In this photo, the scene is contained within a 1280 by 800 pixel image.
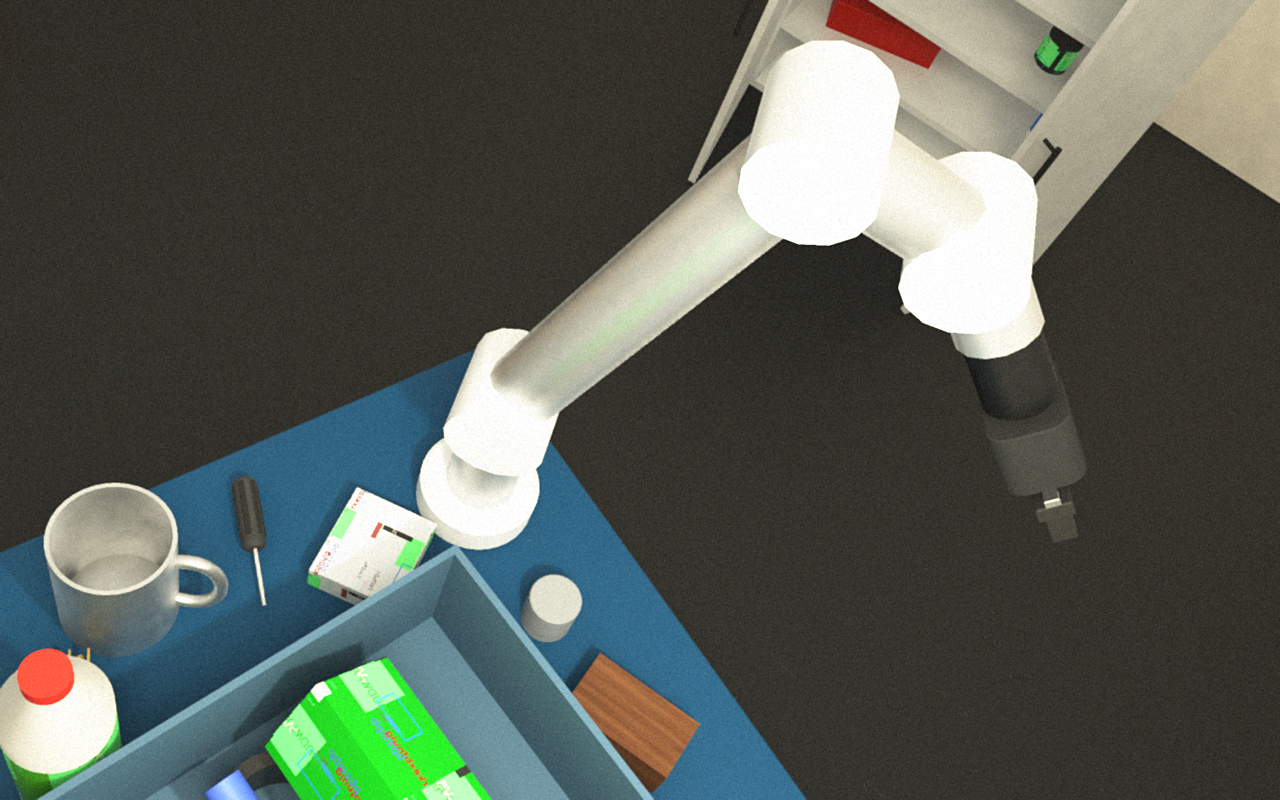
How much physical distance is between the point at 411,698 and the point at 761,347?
149.3 centimetres

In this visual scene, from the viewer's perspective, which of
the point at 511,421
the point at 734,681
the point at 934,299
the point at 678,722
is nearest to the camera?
the point at 934,299

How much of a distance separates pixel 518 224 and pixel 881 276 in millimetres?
703

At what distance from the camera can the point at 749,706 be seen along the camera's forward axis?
1947 mm

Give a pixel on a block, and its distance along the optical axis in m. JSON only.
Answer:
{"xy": [635, 721], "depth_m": 1.018}

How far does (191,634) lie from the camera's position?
3.289 ft

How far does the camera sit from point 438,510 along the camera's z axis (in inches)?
42.45

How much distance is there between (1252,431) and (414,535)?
202.4cm

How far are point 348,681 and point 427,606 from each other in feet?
0.493

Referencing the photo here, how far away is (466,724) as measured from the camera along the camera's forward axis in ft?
3.349

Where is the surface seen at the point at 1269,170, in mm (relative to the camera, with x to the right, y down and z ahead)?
(1410, -514, 2933)

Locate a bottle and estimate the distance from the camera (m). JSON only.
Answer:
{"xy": [55, 721], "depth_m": 0.784}

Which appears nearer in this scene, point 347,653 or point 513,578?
point 347,653

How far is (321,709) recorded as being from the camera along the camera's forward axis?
862 mm

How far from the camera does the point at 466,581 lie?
0.972 meters

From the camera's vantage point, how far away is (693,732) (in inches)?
40.42

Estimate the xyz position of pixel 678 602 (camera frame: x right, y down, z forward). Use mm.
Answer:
(59, 310, 2007)

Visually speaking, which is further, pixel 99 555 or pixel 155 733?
pixel 99 555

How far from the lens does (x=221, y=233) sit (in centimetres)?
213.9
